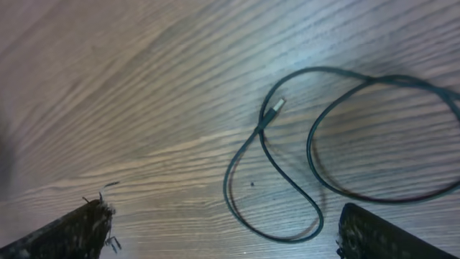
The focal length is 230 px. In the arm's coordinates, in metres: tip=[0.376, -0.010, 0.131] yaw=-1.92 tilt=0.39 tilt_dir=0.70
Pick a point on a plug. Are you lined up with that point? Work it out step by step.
Plug: at (277, 108)
Where the gripper would land: (278, 133)
Gap right in the picture ≈ -0.001 m
Gap up in the picture ≈ 0.025 m
Picture right, in the arm's axes = (cos(yaw), sin(yaw)) = (cos(-1.92), sin(-1.92)) = (-0.342, -0.940)
Picture up, in the arm's axes = (-sin(yaw), cos(yaw)) = (0.940, -0.342)
Move = gap right × picture right + gap up × picture up = -0.001 × (-0.342, -0.940) + 0.025 × (0.940, -0.342) = (0.024, -0.008) m
Goal = tip + move = (0.376, -0.010) + (0.024, -0.008) = (0.400, -0.018) m
Distance to move = √(0.024² + (-0.008)²) = 0.025 m
Lined up (within 0.02 m)? 0.025 ≥ 0.02, so no
